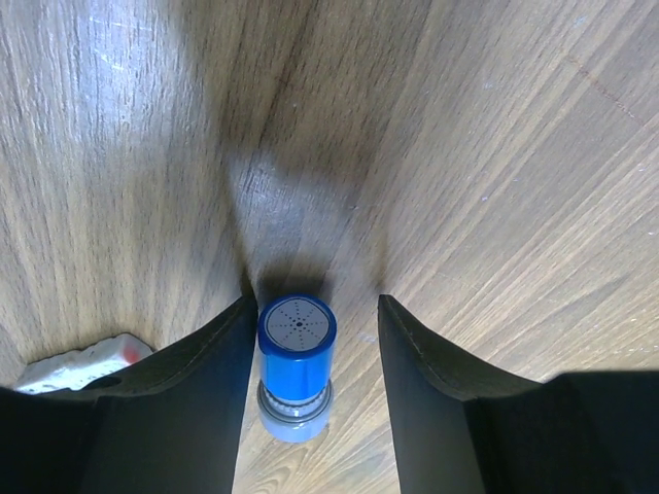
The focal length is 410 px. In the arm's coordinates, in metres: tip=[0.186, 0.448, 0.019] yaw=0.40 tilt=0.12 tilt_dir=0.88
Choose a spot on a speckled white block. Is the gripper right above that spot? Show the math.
Speckled white block: pixel (72, 369)
Going straight down, the gripper lands at: (315, 302)
Gap right in the picture ~ -0.097 m
Gap up in the picture ~ -0.024 m
Picture right, in the arm's axes = (cos(yaw), sin(yaw)) = (cos(0.40), sin(0.40)) = (0.921, 0.389)
Picture up, in the arm's axes = (-sin(yaw), cos(yaw)) = (-0.389, 0.921)
Move = gap right * picture right + gap up * picture up = -0.097 * (0.921, 0.389) + (-0.024) * (-0.389, 0.921) = (-0.080, -0.060) m
Target = tip + move = (0.186, 0.448) + (-0.080, -0.060) = (0.106, 0.388) m
Distance to move = sqrt((-0.080)**2 + (-0.060)**2) = 0.100 m
Lined up (within 0.02 m)? 0.100 >= 0.02, so no
